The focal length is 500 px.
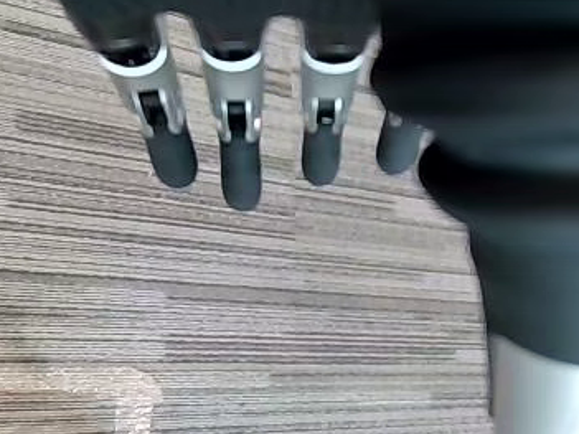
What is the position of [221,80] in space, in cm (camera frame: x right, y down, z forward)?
(-1.7, -3.4, 13.2)

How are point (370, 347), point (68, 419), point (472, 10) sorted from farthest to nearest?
point (370, 347) → point (68, 419) → point (472, 10)

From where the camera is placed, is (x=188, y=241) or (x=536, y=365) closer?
(x=536, y=365)

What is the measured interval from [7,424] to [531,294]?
1.841 ft

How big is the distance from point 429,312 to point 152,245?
0.40m

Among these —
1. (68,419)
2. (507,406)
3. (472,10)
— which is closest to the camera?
(472,10)

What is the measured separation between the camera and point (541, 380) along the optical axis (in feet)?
0.21

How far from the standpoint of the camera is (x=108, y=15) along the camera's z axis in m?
0.07

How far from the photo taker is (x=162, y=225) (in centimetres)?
60.1

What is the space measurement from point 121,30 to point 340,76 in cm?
6.2

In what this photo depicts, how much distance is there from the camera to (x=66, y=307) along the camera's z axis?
53.4 centimetres

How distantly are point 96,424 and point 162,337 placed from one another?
4.49 inches

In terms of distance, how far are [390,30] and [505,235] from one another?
26 mm

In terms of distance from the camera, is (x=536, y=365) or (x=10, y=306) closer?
(x=536, y=365)

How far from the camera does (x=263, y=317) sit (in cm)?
61.2

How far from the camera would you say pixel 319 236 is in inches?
26.70

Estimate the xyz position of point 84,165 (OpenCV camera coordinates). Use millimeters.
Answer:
(-232, -57, 588)

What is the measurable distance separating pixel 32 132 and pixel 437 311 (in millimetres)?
573

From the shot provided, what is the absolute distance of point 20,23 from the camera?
611mm

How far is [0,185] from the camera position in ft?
1.80

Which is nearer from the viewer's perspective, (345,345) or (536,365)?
(536,365)

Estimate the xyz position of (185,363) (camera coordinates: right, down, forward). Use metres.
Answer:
(-0.119, 0.169, 0.561)

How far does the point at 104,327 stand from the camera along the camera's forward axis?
0.54 m
